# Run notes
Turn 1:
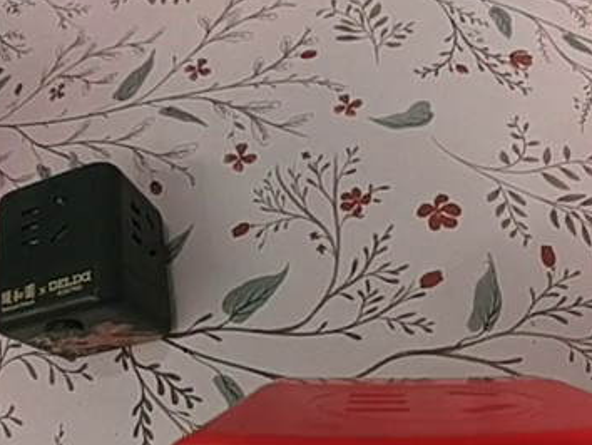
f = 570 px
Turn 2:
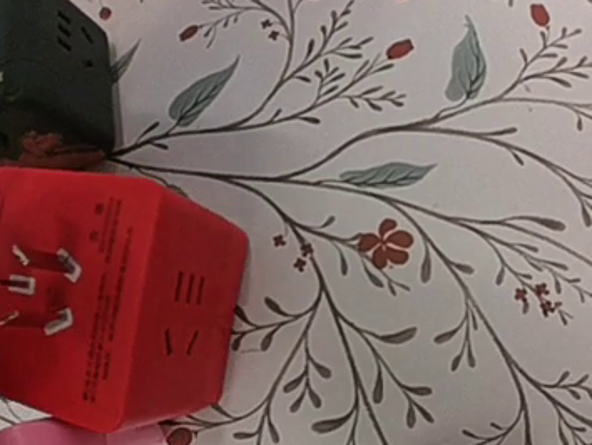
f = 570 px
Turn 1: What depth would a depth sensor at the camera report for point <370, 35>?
Approximately 27.6 cm
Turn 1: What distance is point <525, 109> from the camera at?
Approximately 24.3 cm
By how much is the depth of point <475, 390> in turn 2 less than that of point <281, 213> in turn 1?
9.4 cm
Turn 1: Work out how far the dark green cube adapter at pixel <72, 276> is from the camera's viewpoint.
Approximately 18.5 cm
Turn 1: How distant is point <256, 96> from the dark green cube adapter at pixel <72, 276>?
Approximately 13.1 cm
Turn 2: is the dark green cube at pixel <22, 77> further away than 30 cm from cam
No
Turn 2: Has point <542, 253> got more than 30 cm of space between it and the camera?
No
